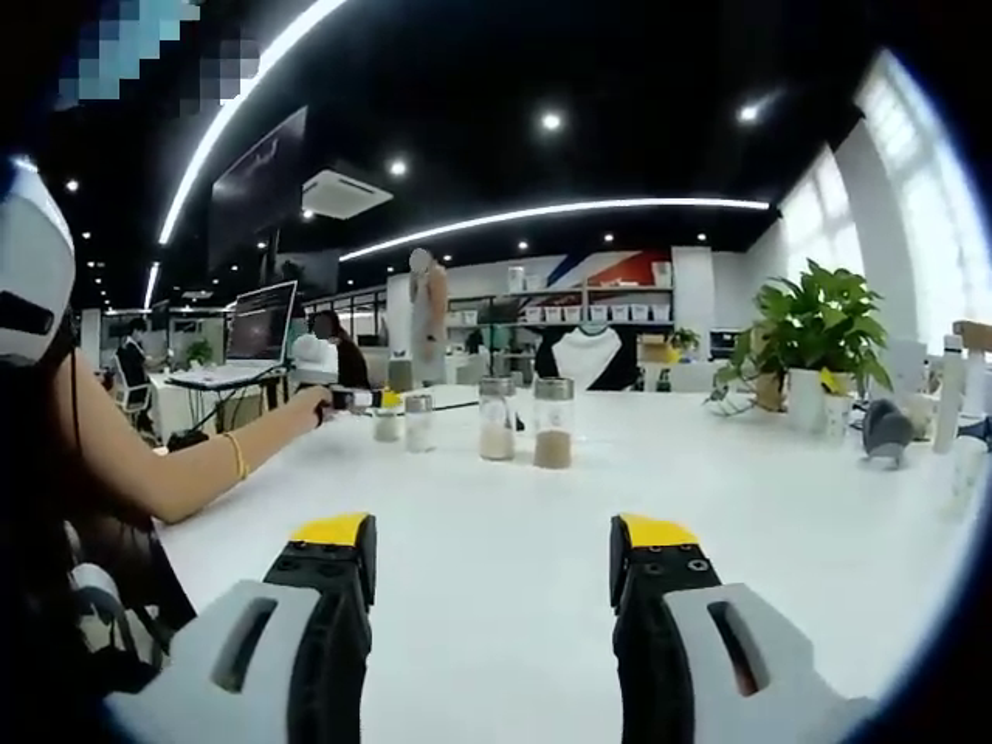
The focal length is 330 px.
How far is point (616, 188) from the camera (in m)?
3.533
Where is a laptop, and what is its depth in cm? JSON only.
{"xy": [264, 310], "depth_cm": 79.1}
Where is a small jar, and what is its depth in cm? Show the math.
Position in the image: (552, 391)
Edges: (536, 423), (573, 424)
Size in pixels = √((573 - 536)² + (424 - 423)²) = 37 px
Actual size ≈ 5.2 cm
Depth = focal length · actual size / size in pixels = 330 · 5.2 / 37 = 46.4 cm
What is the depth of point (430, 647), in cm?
14.1
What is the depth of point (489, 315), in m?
4.096
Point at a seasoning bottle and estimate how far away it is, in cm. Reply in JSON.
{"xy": [419, 406], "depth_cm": 51.0}
